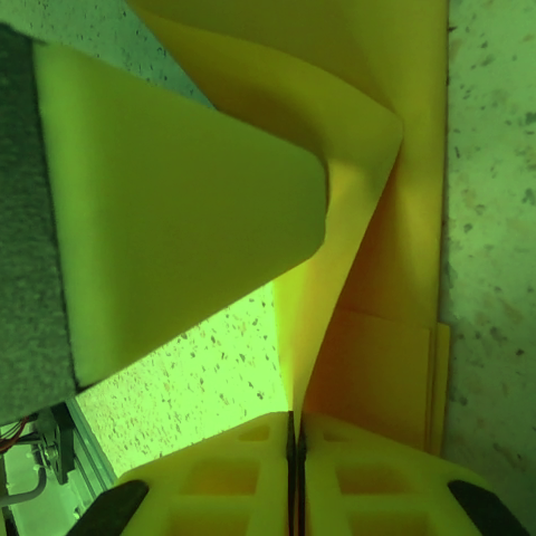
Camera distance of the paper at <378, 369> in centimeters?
8.7

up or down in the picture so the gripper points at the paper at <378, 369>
up

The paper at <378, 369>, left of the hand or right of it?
right

